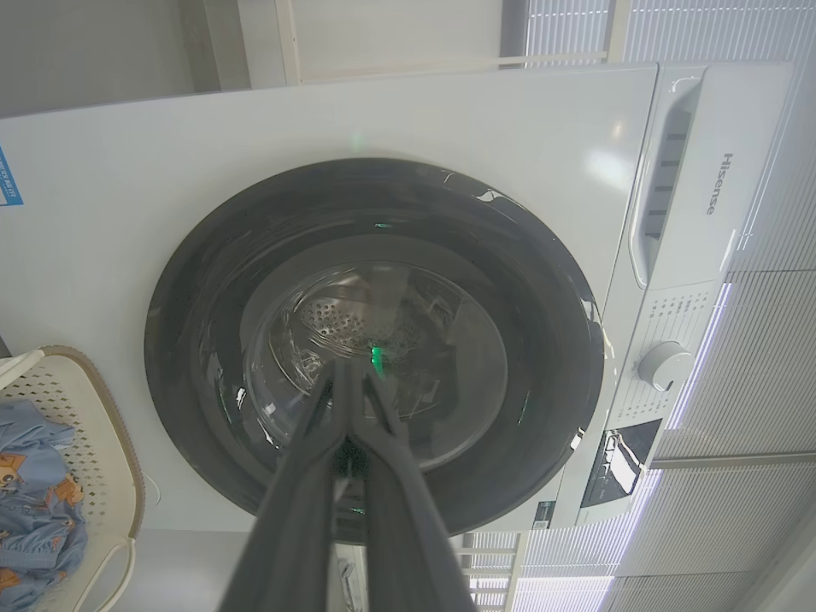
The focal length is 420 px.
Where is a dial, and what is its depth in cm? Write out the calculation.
Position in the image: (662, 365)
Edge pixels: (652, 386), (679, 345)
Size in the image = sqrt((679 - 652)**2 + (386 - 345)**2) = 49 px
True size ~ 5.2 cm
Distance from the camera = focal length * true size / size in the image = 420 * 5.2 / 49 = 44.6 cm
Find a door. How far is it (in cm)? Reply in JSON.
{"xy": [372, 338], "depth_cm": 50.1}
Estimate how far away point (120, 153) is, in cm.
37.3
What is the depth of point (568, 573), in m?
2.303
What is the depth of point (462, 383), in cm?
50.1
